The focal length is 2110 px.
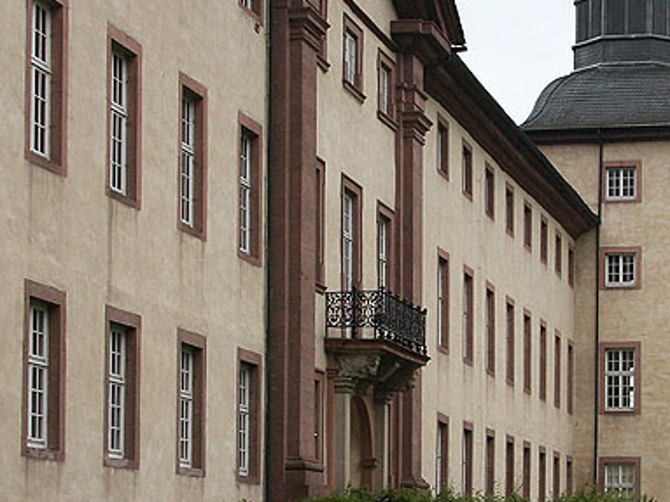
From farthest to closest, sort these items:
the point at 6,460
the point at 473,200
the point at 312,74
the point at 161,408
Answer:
the point at 473,200, the point at 312,74, the point at 161,408, the point at 6,460

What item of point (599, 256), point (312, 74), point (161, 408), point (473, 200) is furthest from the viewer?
point (599, 256)

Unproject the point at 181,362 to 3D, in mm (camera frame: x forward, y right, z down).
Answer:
(27505, -1999, 1456)

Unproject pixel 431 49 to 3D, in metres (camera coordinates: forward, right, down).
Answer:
(40.72, 1.86, -3.88)

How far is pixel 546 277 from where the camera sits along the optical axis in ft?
195

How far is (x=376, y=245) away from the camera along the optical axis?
38.9 metres

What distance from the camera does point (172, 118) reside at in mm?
27066

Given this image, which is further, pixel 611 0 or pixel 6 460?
pixel 611 0

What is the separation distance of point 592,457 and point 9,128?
143ft

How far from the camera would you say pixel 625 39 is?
6765 centimetres

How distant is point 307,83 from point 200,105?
12.7ft

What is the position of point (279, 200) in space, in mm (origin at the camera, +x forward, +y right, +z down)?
(31495, -832, -755)

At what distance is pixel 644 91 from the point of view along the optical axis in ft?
214

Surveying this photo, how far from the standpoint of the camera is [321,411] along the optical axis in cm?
3393

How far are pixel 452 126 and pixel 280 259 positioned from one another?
15655 mm

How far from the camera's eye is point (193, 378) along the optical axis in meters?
28.0

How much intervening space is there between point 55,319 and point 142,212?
3014 millimetres

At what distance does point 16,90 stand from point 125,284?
12.2 ft

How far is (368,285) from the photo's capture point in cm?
3806

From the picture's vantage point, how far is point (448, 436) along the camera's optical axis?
4620 cm

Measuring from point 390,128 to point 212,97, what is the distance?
37.4 feet

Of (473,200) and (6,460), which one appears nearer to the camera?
(6,460)

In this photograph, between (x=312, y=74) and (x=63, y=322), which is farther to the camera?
(x=312, y=74)
